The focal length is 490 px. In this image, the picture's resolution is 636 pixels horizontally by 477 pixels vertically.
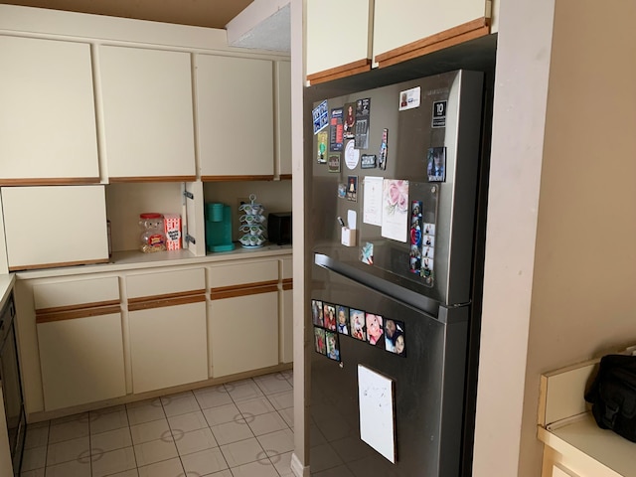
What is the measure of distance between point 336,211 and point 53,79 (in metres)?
1.73

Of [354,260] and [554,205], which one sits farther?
[354,260]

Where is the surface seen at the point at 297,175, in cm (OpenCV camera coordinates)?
(-9, -27, 210)

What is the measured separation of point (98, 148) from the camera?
2.65 meters

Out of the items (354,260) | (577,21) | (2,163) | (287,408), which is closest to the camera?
(577,21)

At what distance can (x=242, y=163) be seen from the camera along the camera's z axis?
3018 millimetres

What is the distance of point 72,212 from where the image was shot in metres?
2.61

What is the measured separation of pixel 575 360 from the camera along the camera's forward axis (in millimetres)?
1192

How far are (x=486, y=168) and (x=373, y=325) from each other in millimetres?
622

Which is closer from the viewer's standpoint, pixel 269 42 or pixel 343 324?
pixel 343 324

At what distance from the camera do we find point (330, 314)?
72.2 inches

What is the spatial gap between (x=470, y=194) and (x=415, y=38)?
482 millimetres

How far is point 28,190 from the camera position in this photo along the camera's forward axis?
251cm

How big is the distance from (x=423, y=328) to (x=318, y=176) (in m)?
0.74

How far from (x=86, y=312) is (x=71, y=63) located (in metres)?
1.30

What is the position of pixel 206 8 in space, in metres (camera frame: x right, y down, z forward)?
(-0.68, -1.39, 2.99)

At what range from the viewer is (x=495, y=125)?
1.14 metres

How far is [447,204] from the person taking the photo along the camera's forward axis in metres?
1.26

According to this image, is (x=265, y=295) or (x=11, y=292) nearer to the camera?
(x=11, y=292)

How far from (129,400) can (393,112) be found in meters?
2.38

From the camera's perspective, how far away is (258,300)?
3129mm

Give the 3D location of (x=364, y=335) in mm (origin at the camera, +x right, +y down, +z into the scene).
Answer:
(154, 323, 1649)

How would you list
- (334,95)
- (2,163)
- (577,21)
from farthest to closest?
(2,163) > (334,95) > (577,21)
